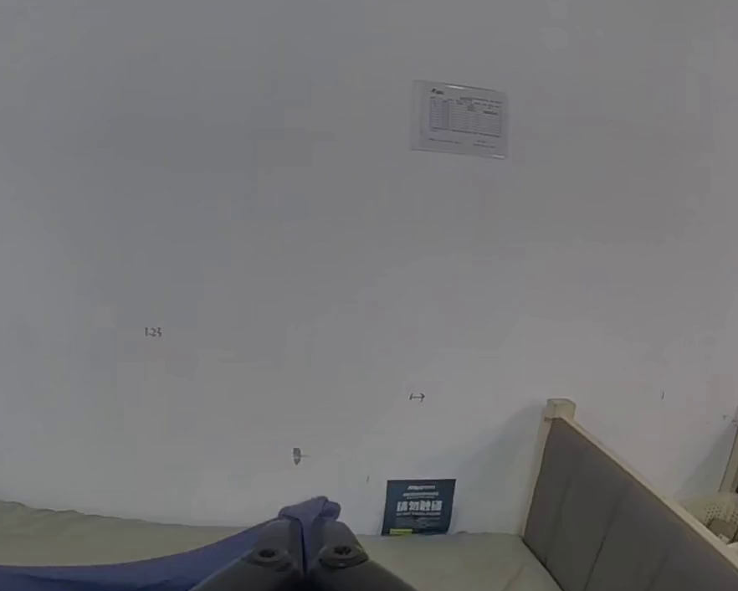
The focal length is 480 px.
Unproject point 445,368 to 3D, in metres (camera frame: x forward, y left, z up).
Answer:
(1.095, -0.180, -0.169)

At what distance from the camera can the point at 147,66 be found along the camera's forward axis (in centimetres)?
92.9

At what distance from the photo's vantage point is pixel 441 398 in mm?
1101

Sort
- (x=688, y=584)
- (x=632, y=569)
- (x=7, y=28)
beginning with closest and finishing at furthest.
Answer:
(x=688, y=584) → (x=632, y=569) → (x=7, y=28)

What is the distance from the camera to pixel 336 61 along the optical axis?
0.987m

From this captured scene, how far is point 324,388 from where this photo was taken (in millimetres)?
1063

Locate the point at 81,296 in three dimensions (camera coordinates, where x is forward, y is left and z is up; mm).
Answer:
(964, 661, 5)

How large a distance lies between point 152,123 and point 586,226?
105.0 cm

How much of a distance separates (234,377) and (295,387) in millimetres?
141

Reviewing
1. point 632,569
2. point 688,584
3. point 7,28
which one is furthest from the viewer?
point 7,28

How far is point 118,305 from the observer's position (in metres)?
0.979

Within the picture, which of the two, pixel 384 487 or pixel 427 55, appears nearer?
pixel 427 55

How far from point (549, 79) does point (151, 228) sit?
3.303 feet

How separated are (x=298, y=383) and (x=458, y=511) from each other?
21.52 inches

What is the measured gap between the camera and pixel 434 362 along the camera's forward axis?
3.577 feet

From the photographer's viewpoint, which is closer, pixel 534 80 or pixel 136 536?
pixel 136 536

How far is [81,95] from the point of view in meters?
0.914

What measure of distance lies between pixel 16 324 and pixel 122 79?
2.121ft

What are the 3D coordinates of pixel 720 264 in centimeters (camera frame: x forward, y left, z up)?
(117.9, -105.1, 10.7)

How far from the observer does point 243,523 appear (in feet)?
3.516

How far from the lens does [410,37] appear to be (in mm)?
1000

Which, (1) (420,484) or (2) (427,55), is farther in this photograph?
(1) (420,484)

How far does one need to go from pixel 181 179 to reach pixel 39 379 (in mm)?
608
